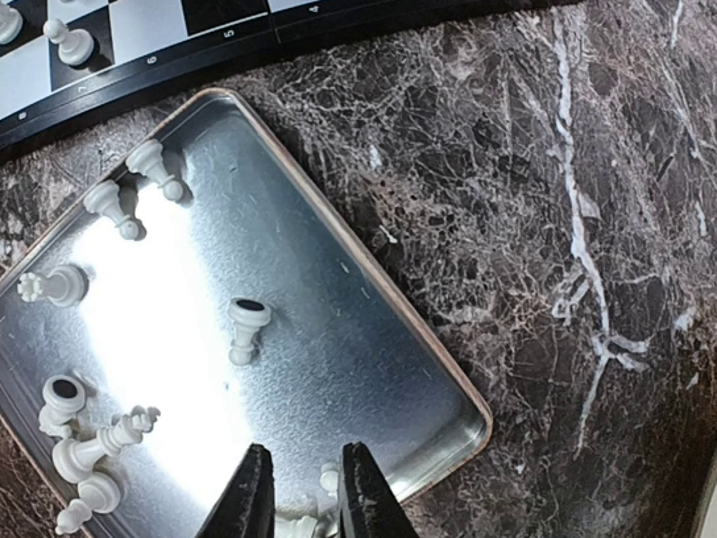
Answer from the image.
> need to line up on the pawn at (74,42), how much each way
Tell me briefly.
Translate 9.3 cm left and 9.0 cm up.
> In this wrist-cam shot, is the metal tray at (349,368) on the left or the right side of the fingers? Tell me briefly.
That's right.
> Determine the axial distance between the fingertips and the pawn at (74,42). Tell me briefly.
I'd say 10.9 cm.
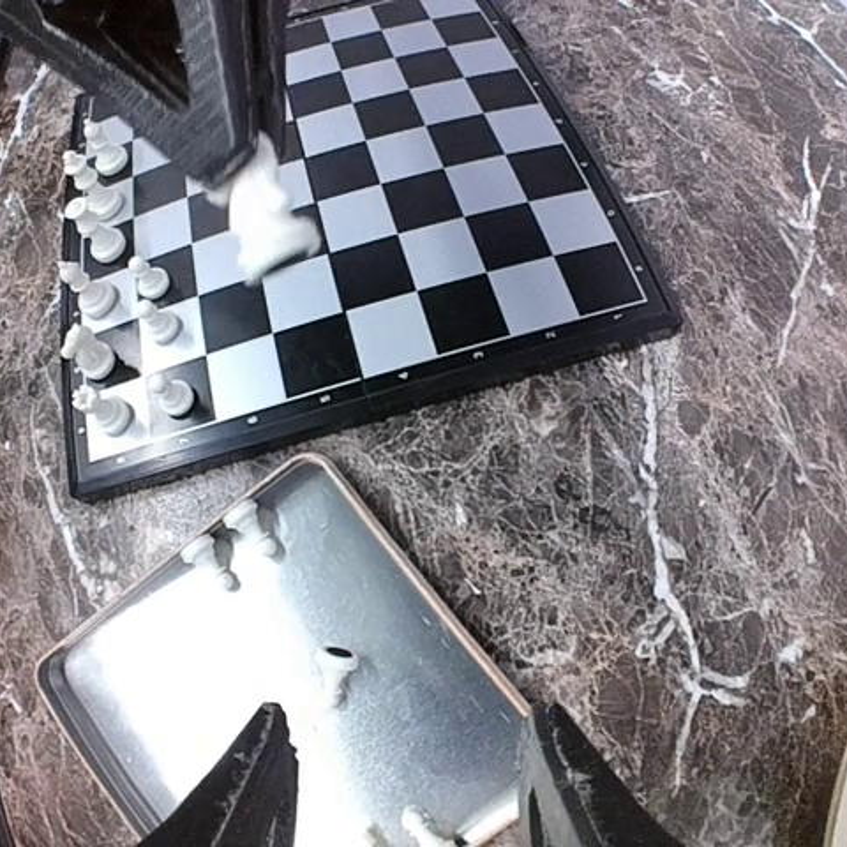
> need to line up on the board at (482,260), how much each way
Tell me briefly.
Translate 3.3 cm right and 4.1 cm up.
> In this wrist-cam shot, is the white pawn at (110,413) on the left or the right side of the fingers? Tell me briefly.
That's left.
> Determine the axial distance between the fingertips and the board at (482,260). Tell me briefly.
I'd say 20.2 cm.
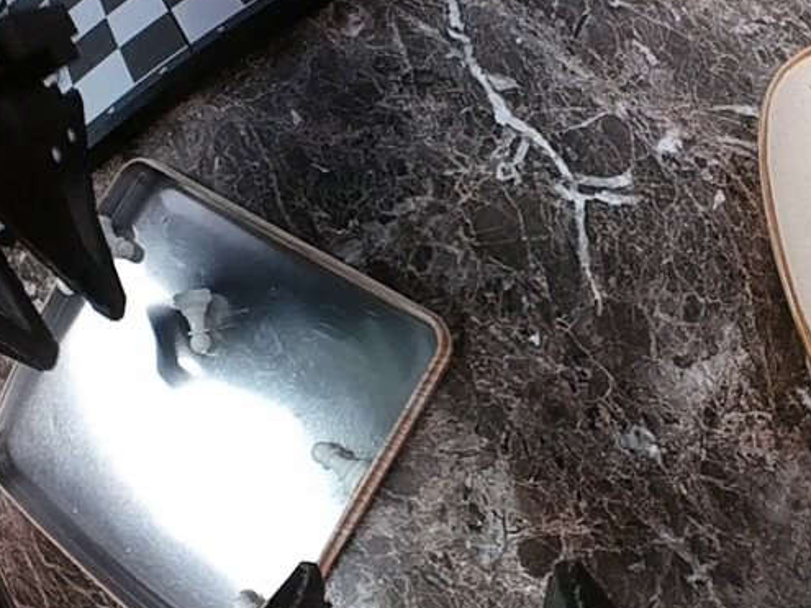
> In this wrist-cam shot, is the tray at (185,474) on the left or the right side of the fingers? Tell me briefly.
That's left.
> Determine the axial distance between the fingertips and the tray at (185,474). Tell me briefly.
I'd say 9.2 cm.
